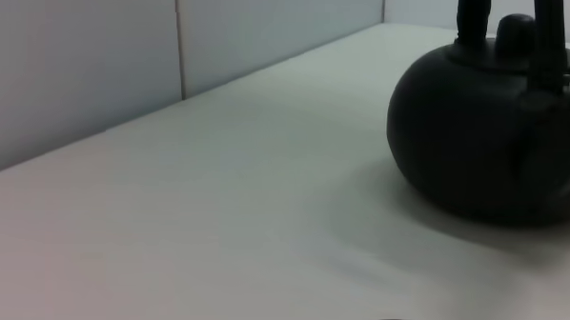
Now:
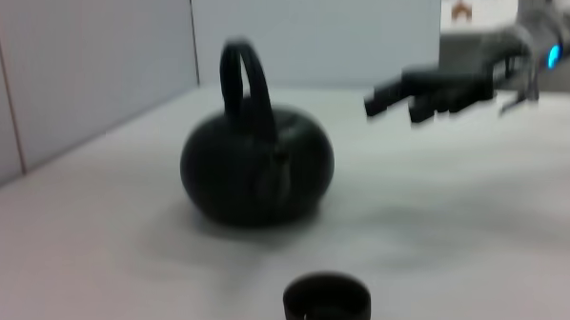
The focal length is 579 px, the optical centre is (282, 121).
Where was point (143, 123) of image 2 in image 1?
[321, 58]
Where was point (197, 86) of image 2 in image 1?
[381, 24]
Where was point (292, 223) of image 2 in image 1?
[556, 226]
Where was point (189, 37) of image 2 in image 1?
out of view
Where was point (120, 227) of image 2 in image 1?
[295, 185]
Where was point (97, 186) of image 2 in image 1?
[266, 126]
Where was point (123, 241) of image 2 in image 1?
[299, 207]
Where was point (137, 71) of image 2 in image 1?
out of view
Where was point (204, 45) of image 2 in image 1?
out of view
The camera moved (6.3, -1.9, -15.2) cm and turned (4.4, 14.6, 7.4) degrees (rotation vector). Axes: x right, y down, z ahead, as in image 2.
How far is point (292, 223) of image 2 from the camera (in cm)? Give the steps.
Same point in image 1: (556, 226)
Lens distortion: small
Corrected for the turn = (556, 226) rotated by (-4.4, -14.6, -7.4) degrees = (407, 237)
Parallax in x = 407 - 292 = 115 px
Pixels from centre = 407 - 282 = 125 px
Depth = (focal length * move right - pixels from centre * move ahead) / parallax = (579 * 6.3 - 125 * (-15.2)) / 115 = (3647.7 - (-1900)) / 115 = 5547.7 / 115 = 48.2 cm
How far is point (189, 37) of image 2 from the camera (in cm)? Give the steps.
Same point in image 1: out of view, so can't triangulate
Depth by eye ≈ 96.5 cm
